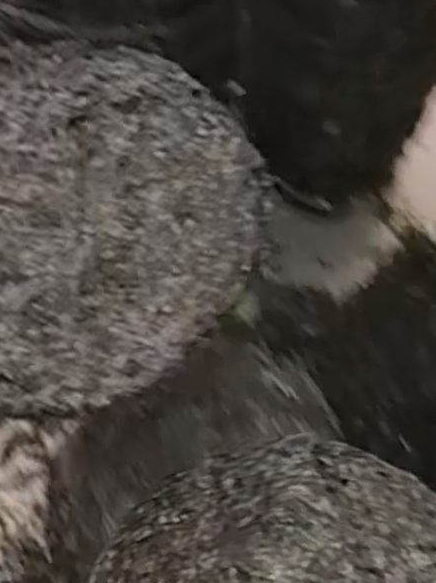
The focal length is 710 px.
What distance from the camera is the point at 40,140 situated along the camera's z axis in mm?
371

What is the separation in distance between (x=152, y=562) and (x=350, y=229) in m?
0.507

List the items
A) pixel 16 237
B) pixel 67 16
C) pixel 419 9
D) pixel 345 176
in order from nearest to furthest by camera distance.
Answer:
1. pixel 16 237
2. pixel 67 16
3. pixel 419 9
4. pixel 345 176

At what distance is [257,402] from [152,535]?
19.4 cm

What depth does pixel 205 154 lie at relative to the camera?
1.190 ft

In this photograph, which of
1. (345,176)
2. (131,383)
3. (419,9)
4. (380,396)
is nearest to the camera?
(131,383)

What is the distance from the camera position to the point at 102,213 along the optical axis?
351mm

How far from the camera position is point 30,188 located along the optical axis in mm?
360

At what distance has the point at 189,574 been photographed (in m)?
0.337

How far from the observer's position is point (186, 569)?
33.8 cm

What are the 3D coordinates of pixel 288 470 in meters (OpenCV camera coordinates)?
(0.035, 0.090, 0.357)

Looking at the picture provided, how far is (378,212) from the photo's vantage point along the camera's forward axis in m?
0.778

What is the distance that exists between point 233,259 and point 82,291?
7.5 centimetres

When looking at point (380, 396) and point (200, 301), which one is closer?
point (200, 301)

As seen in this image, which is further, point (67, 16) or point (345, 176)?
point (345, 176)

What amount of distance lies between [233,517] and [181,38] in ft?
1.119

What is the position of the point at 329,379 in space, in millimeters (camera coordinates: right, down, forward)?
(101, 80, 649)

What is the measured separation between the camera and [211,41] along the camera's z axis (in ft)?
1.802

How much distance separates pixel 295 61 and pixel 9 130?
33.2 cm

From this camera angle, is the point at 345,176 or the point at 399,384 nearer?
the point at 399,384

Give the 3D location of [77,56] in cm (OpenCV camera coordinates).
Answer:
(-7.8, -12.9, 38.8)

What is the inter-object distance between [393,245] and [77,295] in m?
0.508

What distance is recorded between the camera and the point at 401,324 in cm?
66.2
